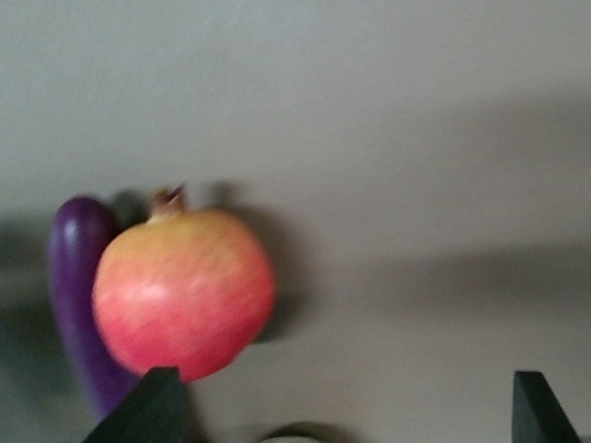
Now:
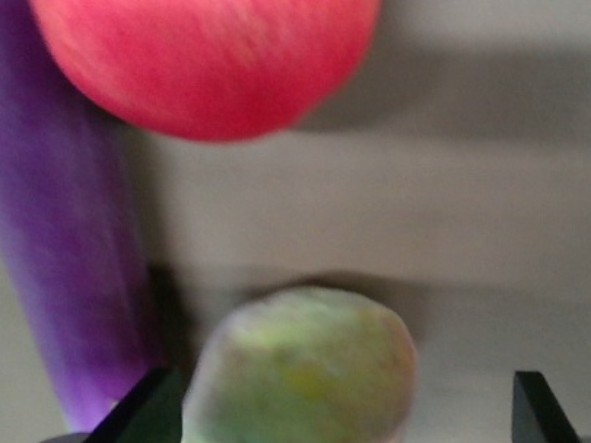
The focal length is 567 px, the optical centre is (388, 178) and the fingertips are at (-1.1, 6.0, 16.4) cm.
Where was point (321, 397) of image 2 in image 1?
out of view
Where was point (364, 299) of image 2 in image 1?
[309, 441]
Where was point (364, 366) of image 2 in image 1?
out of view
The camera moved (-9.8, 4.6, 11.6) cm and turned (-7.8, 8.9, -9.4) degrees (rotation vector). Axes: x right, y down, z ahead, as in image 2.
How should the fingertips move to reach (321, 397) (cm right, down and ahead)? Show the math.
In image 1: out of view, so can't triangulate
Estimated depth ~ 14.9 cm
Right of the camera = (x - centre x) * depth / focal length = (321 - 388) * 14.9 / 567 = -1.8 cm
Down from the camera = (y - centre y) * depth / focal length = (397 - 178) * 14.9 / 567 = 5.8 cm
From the fingertips = (right, down, depth) - fingertips = (-1.8, 5.8, 14.9) - (-1.1, 6.0, 16.4) = (-0.7, -0.2, -1.5) cm
Between the fingers? yes
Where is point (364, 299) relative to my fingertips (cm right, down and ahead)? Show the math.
In image 1: (309, 441)
Lens distortion: small
With the camera's turn undone = (309, 441) rotated by (7.8, -8.9, 9.4) degrees = (187, 338)
Disparity in x = 187 - 364 = -177 px
Pixels from centre = 187 - 388 = -201 px
Depth = (focal length * move right - pixels from centre * move ahead) / disparity = (567 * (-9.8) - (-201) * 11.6) / (-177) = (-5556.6 - (-2331.6)) / (-177) = -3225 / (-177) = 18.2 cm
Right of the camera = (x - centre x) * depth / focal length = (364 - 388) * 18.2 / 567 = -0.8 cm
Down from the camera = (y - centre y) * depth / focal length = (299 - 178) * 18.2 / 567 = 3.9 cm
From the fingertips = (right, down, depth) - fingertips = (-0.8, 3.9, 18.2) - (-1.1, 6.0, 16.4) = (0.3, -2.1, 1.8) cm
Between the fingers? no
